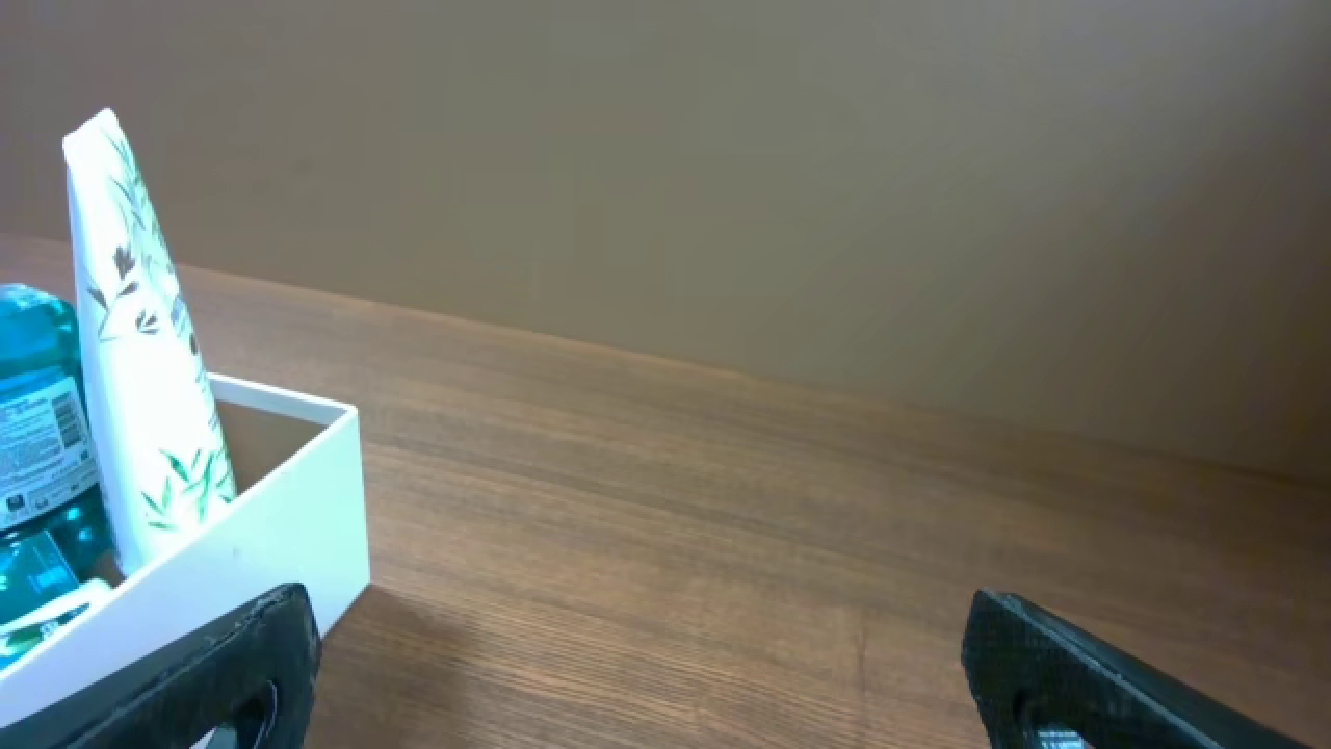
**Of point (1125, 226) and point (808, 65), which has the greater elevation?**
point (808, 65)

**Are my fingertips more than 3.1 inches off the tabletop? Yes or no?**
yes

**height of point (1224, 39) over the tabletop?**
12.6 inches

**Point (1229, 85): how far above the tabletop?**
11.5 inches

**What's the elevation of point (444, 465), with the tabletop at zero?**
0.0 inches

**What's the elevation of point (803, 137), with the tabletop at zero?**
8.4 inches

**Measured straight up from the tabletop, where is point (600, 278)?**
2.6 inches

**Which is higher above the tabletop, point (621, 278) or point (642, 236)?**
point (642, 236)

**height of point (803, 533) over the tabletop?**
0.0 inches

